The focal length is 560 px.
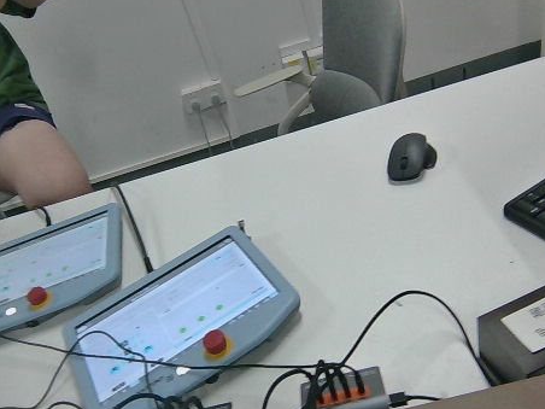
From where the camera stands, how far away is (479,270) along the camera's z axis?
2.319ft

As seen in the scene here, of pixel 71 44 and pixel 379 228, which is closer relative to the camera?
pixel 379 228

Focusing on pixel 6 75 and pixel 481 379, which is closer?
pixel 481 379

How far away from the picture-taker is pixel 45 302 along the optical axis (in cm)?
85.1

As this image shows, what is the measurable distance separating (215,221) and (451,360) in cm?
46.5

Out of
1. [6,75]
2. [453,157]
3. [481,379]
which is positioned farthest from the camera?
[6,75]

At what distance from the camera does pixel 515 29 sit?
2348 millimetres

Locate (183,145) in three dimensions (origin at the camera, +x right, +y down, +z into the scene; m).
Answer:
(-0.392, -0.260, 2.483)

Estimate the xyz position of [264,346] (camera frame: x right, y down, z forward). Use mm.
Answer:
(-10, 182, 704)

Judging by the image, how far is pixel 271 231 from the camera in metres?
0.883

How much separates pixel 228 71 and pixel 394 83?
125.5 cm

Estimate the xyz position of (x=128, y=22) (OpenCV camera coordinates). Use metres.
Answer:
(-0.545, -0.687, 2.150)

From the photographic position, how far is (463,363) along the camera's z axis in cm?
61.0

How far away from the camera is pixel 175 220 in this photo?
3.215 ft

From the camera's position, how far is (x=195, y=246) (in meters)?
0.848

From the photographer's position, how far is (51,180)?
1.186m

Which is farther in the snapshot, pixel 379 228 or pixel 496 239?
pixel 379 228

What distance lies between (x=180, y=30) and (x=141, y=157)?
599mm

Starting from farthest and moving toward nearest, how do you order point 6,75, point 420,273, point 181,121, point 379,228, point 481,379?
1. point 181,121
2. point 6,75
3. point 379,228
4. point 420,273
5. point 481,379

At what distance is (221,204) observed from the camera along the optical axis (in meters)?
0.977

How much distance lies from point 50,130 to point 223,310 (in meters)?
0.770

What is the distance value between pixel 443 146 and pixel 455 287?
0.310 metres

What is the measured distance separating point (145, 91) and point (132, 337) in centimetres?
173.4
